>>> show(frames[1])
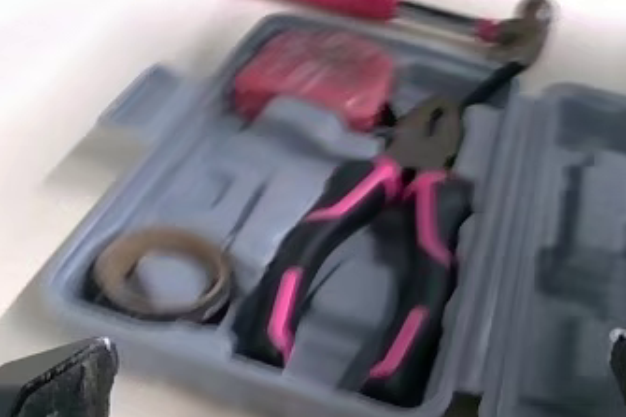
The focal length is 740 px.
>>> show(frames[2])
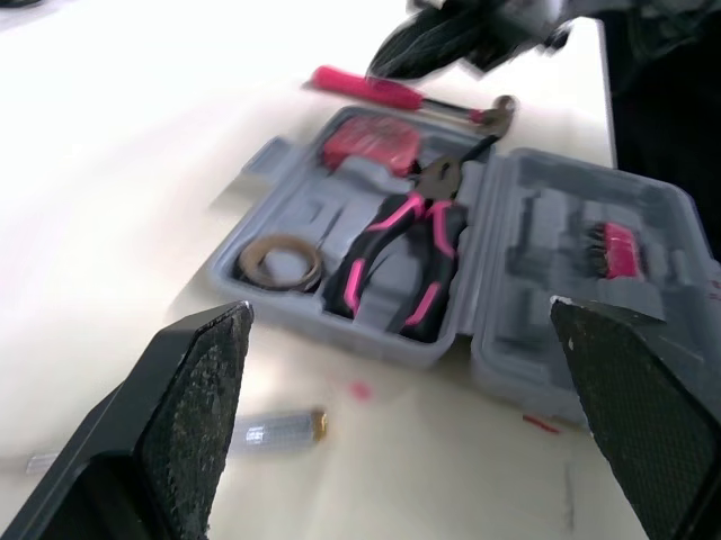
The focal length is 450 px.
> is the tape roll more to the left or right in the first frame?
left
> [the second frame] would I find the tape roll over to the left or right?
left
